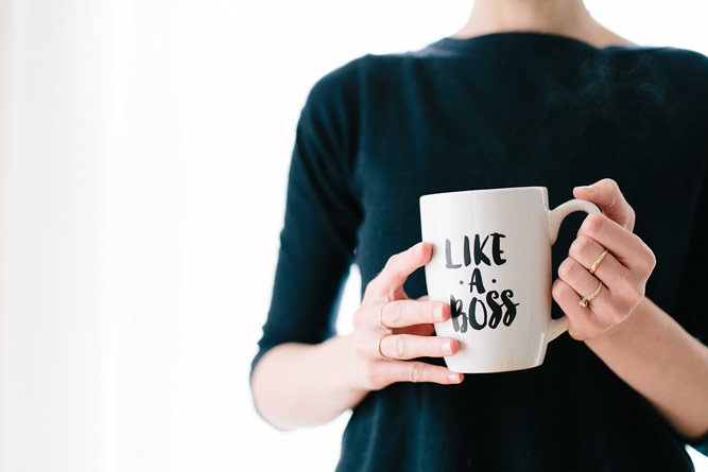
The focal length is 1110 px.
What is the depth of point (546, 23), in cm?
95.8
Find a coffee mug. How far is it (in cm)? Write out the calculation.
Position in the image: (496, 274)
Edges: (491, 189), (498, 371)
Span in pixels = sqrt((498 - 491)^2 + (371 - 189)^2) = 182 px
Physical span ≈ 12.0 cm
Distance = focal length * physical span / span in pixels = 1110 * 12.0 / 182 = 73.2 cm
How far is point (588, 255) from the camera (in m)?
0.719
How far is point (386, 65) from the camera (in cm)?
94.7
